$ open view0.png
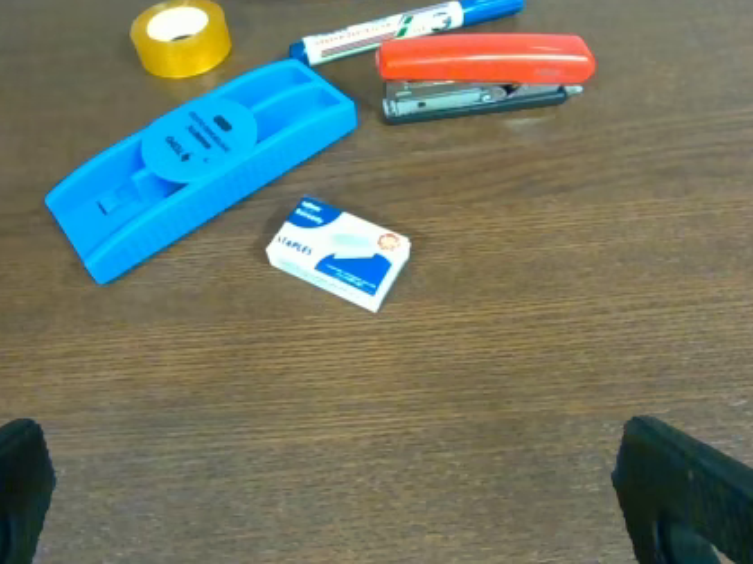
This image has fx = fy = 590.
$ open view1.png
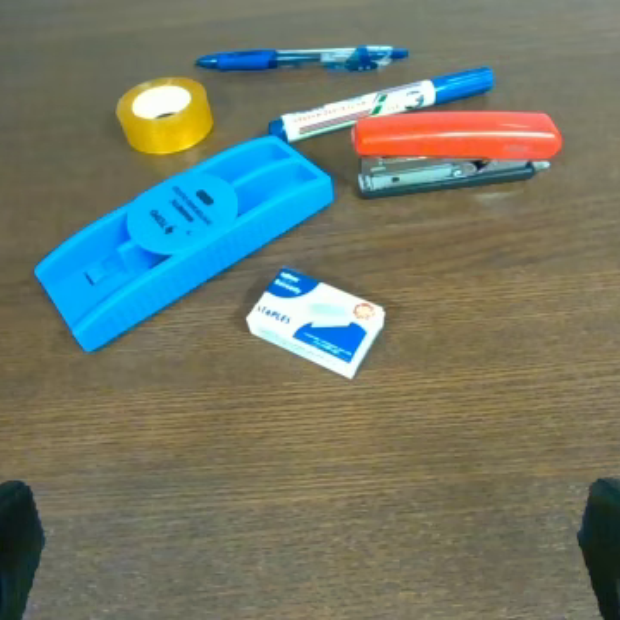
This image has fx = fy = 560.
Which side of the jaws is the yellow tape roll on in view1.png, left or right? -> Left
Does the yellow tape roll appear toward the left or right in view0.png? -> Left
